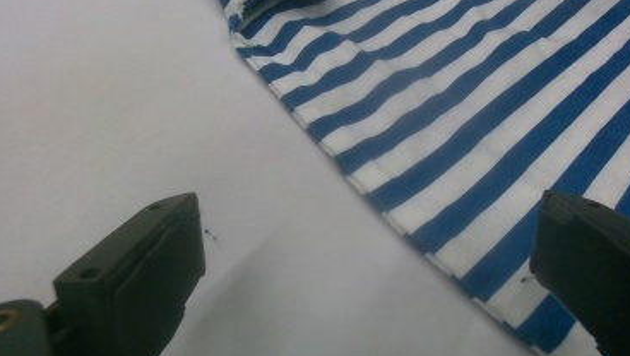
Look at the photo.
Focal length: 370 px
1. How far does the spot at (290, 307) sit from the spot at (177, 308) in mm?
39 mm
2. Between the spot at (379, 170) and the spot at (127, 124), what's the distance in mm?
102 mm
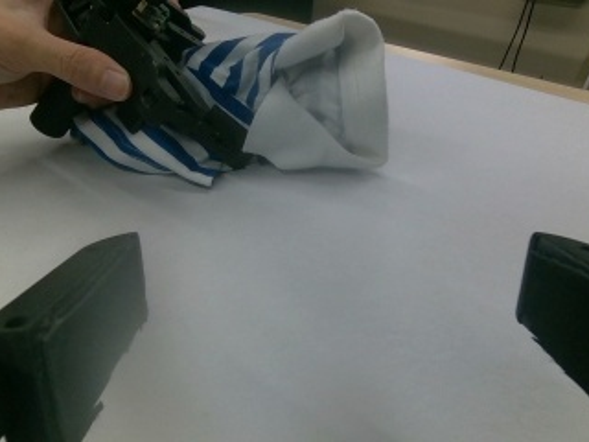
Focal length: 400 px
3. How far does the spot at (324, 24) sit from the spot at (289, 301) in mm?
147 mm
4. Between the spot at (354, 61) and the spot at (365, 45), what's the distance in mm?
10 mm
